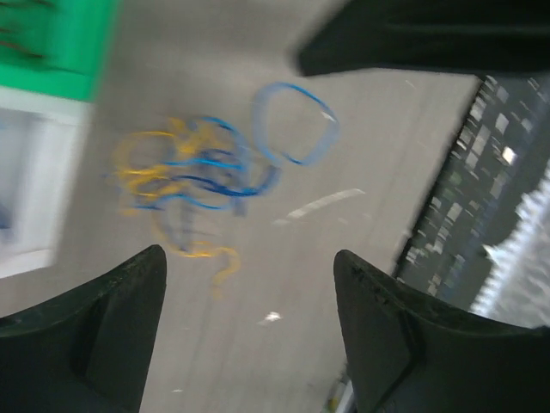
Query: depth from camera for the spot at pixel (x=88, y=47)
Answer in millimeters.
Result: 208 mm.
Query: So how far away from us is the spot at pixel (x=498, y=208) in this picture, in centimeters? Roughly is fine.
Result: 37 cm.
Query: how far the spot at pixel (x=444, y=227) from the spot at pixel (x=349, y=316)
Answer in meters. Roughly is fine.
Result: 0.28 m.
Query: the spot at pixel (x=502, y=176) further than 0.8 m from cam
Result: No.
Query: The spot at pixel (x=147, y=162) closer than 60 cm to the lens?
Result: Yes.
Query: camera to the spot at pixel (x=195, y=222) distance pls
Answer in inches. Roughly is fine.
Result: 12 in.
